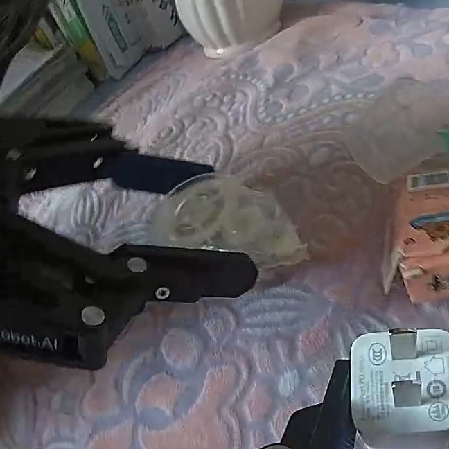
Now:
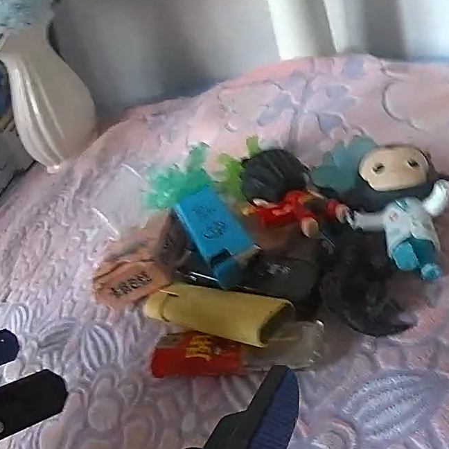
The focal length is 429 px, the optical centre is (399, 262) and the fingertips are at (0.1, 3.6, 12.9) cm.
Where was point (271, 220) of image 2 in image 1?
out of view
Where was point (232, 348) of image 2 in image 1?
out of view
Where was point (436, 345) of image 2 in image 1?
out of view
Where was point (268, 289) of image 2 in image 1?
out of view
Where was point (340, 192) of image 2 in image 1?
out of view
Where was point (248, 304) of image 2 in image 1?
out of view
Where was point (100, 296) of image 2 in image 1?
[410, 284]
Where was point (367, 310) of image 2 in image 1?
out of view
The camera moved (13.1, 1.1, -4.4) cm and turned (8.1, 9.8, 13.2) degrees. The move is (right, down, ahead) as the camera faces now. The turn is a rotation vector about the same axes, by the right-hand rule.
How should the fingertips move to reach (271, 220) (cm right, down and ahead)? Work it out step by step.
Match in image 1: out of view, so can't triangulate
Estimated depth: about 18.9 cm
Right of the camera: about -5.9 cm
Down from the camera: about -1.9 cm
From the fingertips = (right, down, depth) - fingertips = (-5.9, -1.9, 18.9) - (0.1, 3.6, 12.9) = (-6.0, -5.5, 6.0) cm
If I closed now, would that point be between the fingertips? no
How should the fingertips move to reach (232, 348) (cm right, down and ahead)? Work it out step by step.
Match in image 1: out of view, so can't triangulate
Estimated depth: about 15.6 cm
Right of the camera: about -6.5 cm
Down from the camera: about 3.4 cm
From the fingertips = (right, down, depth) - fingertips = (-6.5, 3.4, 15.6) - (0.1, 3.6, 12.9) = (-6.6, -0.2, 2.7) cm
If I closed now, would that point be between the fingertips? no
